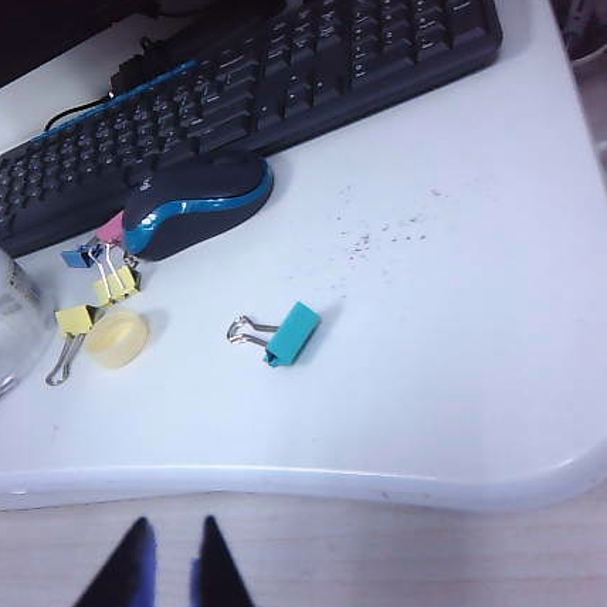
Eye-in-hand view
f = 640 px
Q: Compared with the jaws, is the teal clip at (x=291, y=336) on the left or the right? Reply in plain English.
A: In this image, the teal clip at (x=291, y=336) sits on the gripper's right.
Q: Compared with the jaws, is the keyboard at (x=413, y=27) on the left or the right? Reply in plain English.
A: In this image, the keyboard at (x=413, y=27) sits on the gripper's right.
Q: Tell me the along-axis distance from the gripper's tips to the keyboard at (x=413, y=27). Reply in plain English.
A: For the fingertips to be even with the keyboard at (x=413, y=27), the arm must advance 331 mm.
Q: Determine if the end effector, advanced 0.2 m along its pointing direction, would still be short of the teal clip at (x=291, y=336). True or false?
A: false
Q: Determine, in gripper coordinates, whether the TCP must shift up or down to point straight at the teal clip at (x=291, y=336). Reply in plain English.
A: In the end effector's frame, the vertical direction toward the teal clip at (x=291, y=336) is down.
